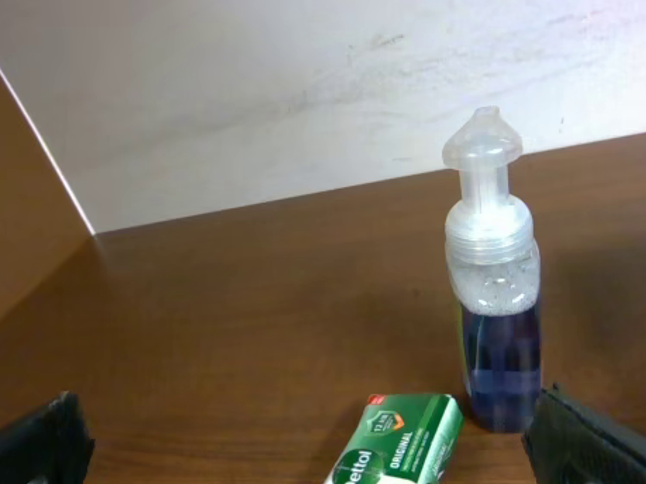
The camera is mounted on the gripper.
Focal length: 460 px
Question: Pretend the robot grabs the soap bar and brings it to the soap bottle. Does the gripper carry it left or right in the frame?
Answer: right

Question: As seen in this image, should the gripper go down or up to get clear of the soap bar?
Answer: up

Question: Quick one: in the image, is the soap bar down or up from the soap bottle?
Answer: down

